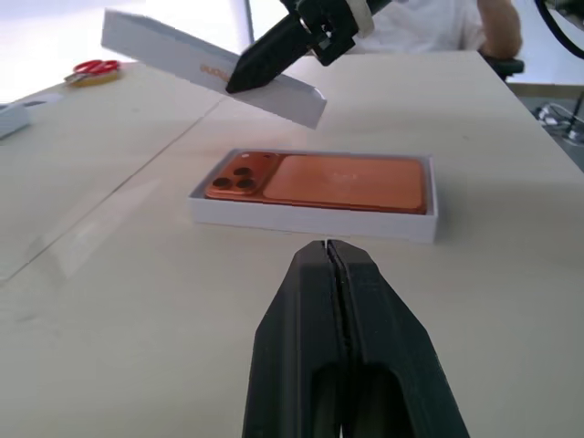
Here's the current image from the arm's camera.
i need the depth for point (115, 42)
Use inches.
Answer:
It's about 10.8 in away.
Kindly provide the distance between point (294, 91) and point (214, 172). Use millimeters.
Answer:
They're about 100 mm apart.
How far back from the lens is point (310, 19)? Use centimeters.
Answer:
The depth is 25.3 cm.
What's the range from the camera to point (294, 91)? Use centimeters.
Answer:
31.7 cm or so.
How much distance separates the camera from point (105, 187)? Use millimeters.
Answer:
343 mm or so.
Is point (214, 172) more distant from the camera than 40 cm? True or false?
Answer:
false
